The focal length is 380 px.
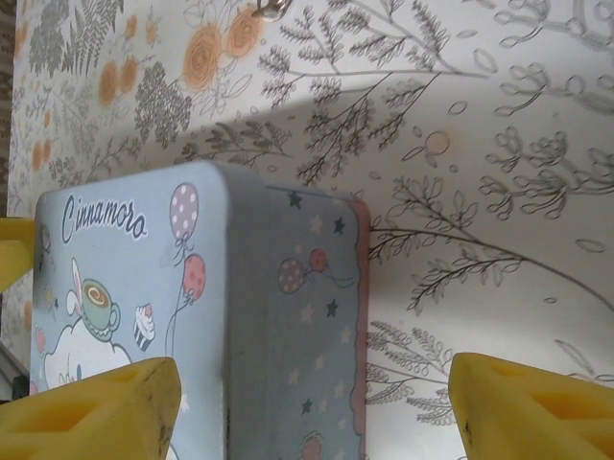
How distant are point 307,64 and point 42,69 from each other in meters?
0.454

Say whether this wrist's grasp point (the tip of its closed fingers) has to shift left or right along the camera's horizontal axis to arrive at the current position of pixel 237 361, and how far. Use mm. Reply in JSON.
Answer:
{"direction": "left", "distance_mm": 20}

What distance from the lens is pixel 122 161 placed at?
309 millimetres

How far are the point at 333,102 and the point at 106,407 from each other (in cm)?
14.5

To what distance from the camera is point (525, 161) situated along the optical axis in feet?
0.392

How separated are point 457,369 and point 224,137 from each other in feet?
0.587

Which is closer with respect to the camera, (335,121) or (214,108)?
(335,121)

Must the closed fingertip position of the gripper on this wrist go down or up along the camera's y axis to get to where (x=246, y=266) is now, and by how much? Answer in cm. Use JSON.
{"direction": "up", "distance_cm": 2.5}

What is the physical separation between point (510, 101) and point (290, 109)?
10.1 cm

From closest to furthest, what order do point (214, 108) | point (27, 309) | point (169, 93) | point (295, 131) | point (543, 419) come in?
point (543, 419) → point (295, 131) → point (214, 108) → point (169, 93) → point (27, 309)

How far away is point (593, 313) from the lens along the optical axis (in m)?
0.107

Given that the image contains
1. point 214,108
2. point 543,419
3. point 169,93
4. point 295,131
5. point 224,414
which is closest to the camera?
point 543,419

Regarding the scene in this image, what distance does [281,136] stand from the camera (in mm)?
191

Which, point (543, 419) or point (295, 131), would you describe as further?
point (295, 131)

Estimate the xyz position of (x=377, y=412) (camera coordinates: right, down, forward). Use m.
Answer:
(0.027, 0.074, 0.150)

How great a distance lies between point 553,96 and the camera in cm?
11.5

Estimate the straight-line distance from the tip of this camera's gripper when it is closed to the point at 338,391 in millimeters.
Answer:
52

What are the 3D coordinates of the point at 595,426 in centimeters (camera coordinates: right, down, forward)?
(4.5, 3.1, 5.9)

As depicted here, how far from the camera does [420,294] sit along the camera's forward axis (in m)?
0.140

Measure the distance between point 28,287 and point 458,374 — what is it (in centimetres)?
55.8

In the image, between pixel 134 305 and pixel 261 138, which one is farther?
pixel 261 138

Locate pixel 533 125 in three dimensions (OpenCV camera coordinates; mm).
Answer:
(71, -33, 118)

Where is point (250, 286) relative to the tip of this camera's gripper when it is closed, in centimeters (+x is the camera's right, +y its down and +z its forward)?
(-1.7, -2.0, 1.0)

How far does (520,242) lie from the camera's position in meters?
0.120

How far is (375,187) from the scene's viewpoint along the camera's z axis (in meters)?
0.155

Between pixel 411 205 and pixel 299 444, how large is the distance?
9.3 cm

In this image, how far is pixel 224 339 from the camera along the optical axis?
0.321 ft
